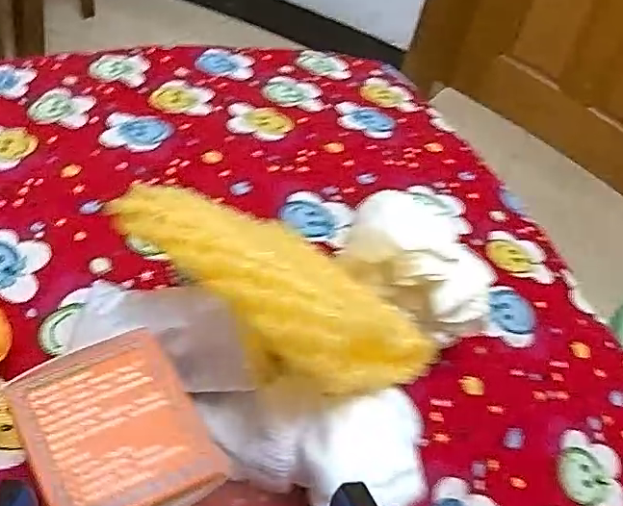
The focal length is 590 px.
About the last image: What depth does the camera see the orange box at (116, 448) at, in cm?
approx. 13.1 cm

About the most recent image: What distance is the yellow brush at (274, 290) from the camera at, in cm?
approx. 13.7 cm

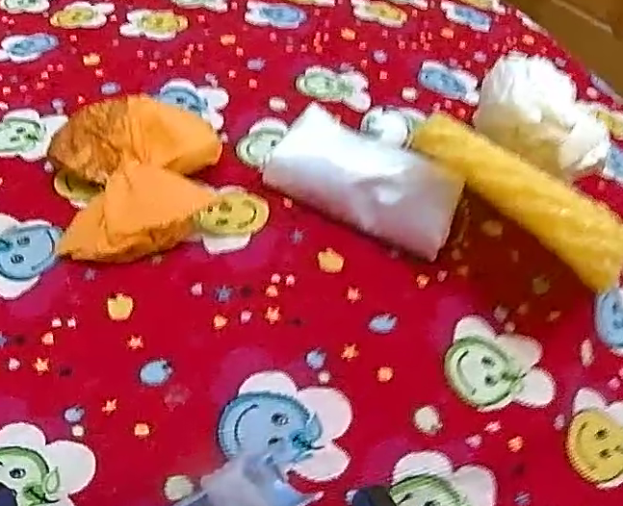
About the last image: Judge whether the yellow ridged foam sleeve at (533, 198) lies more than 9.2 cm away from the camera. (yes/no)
yes

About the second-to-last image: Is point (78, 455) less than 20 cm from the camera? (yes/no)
yes

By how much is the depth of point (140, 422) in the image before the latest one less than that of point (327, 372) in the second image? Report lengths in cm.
3.7 cm

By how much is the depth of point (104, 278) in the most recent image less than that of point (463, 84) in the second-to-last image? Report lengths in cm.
163.7 cm

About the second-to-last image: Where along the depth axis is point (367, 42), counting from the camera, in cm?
approx. 171.1 cm

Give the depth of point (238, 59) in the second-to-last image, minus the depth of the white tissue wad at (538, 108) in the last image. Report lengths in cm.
18.7 cm

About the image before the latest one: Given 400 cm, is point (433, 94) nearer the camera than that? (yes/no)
yes

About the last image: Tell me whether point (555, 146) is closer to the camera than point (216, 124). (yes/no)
yes

